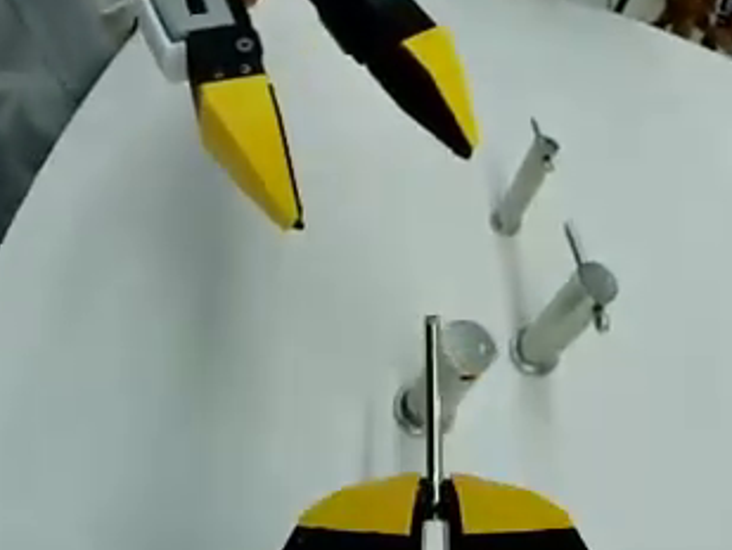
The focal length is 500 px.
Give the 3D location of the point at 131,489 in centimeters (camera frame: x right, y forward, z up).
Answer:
(-9.5, 17.2, -8.6)

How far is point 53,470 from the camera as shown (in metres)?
0.17

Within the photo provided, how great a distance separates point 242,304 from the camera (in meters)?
0.23

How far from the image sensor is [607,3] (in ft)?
5.46

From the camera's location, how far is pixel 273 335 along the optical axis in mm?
221

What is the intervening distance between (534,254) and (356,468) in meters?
0.15

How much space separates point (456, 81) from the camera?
16.4 centimetres

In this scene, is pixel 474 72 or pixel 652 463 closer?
pixel 652 463

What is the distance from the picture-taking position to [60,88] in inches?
12.16

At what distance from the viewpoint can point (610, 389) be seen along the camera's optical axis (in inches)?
8.93

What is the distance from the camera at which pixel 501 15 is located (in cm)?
45.4

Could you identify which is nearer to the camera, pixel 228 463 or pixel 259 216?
pixel 228 463

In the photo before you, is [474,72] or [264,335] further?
[474,72]

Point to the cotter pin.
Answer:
[418, 389]

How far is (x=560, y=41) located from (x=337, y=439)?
1.454ft

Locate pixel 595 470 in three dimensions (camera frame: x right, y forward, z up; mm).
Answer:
(104, 202, -92)

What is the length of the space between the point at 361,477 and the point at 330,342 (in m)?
0.06

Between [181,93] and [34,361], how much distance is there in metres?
0.20
